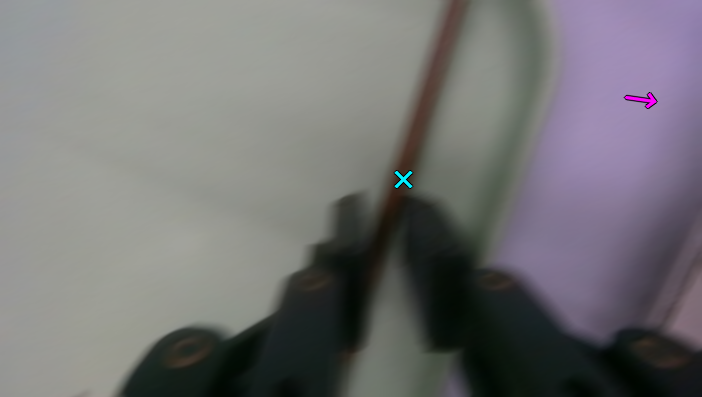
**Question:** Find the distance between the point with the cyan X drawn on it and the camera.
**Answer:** Approximately 4.2 inches

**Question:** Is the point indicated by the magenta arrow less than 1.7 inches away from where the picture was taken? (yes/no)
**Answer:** No

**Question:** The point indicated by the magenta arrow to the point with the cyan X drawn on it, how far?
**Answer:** Approximately 2.6 inches

